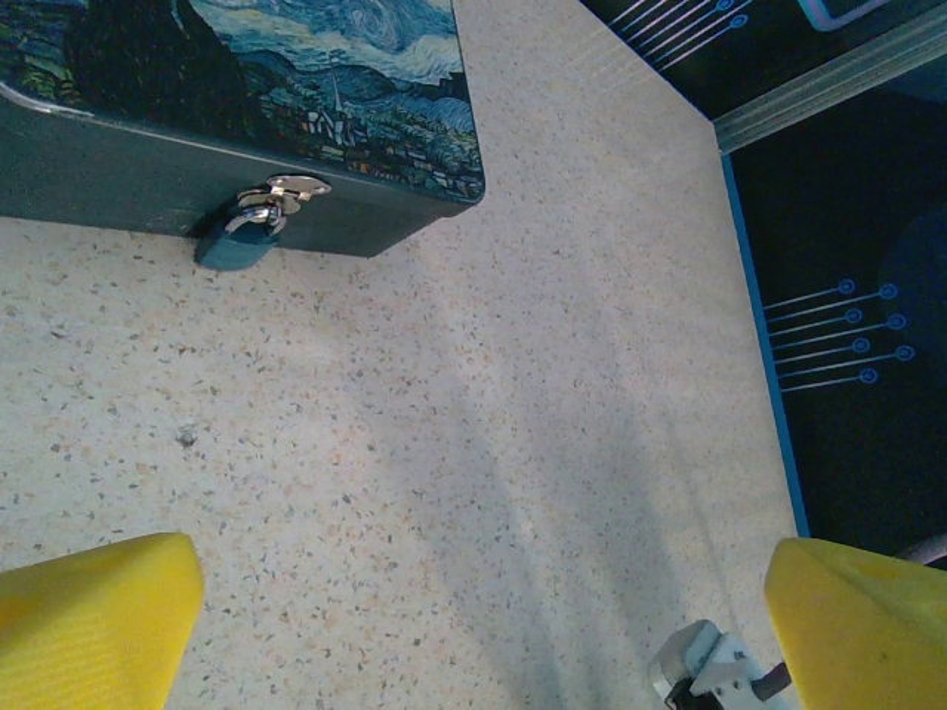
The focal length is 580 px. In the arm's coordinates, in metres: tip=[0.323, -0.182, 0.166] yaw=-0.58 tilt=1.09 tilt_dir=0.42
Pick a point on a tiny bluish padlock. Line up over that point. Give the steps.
Tiny bluish padlock: at (234, 238)
Going straight down, the gripper lands at: (155, 567)
Error right in the picture ~ -0.003 m
Error up in the picture ~ 0.116 m
Picture right, in the arm's axes = (cos(yaw), sin(yaw)) = (cos(-0.58), sin(-0.58)) = (0.836, -0.548)
Picture up, in the arm's axes = (-sin(yaw), cos(yaw)) = (0.548, 0.836)
Move = error right * picture right + error up * picture up = -0.003 * (0.836, -0.548) + 0.116 * (0.548, 0.836) = (0.061, 0.099) m
New position = tip + move = (0.323, -0.182) + (0.061, 0.099) = (0.384, -0.083) m
Length of the move = sqrt(0.061**2 + 0.099**2) = 0.116 m
Lined up to begin with (within 0.02 m)? 0.116 >= 0.02, so no
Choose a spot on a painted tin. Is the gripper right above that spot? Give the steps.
Painted tin: at (268, 89)
Going straight down, the gripper lands at: (155, 567)
Error right in the picture ~ -0.019 m (measured parallel to the ground, though from here the point appears right of the landing spot)
Error up in the picture ~ 0.142 m
Picture right, in the arm's axes = (cos(yaw), sin(yaw)) = (cos(-0.58), sin(-0.58)) = (0.836, -0.548)
Picture up, in the arm's axes = (-sin(yaw), cos(yaw)) = (0.548, 0.836)
Move = error right * picture right + error up * picture up = -0.019 * (0.836, -0.548) + 0.142 * (0.548, 0.836) = (0.062, 0.129) m
New position = tip + move = (0.323, -0.182) + (0.062, 0.129) = (0.385, -0.053) m
Length of the move = sqrt(0.062**2 + 0.129**2) = 0.143 m
Lined up (within 0.02 m)? 0.143 >= 0.02, so no
